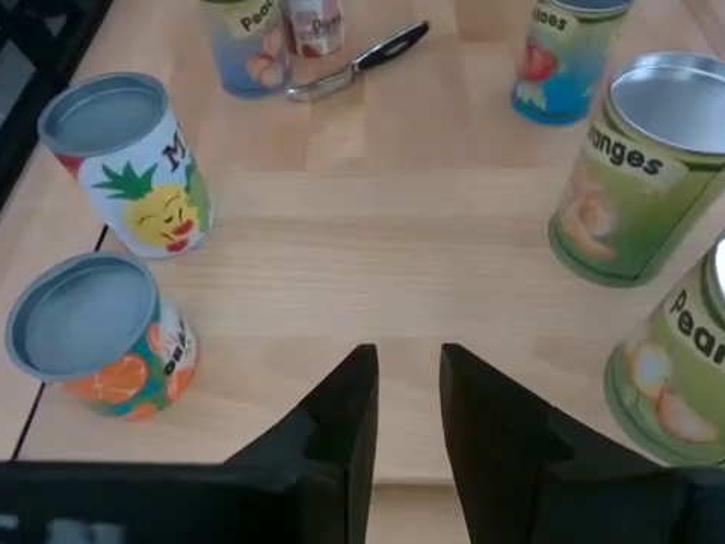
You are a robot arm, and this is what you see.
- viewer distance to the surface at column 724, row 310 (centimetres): 16.0
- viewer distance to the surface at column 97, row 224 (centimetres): 37.5
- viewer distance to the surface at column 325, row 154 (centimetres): 40.2
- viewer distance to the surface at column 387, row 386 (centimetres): 25.1
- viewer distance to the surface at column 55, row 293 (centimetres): 23.0
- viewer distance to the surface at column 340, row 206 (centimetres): 32.1
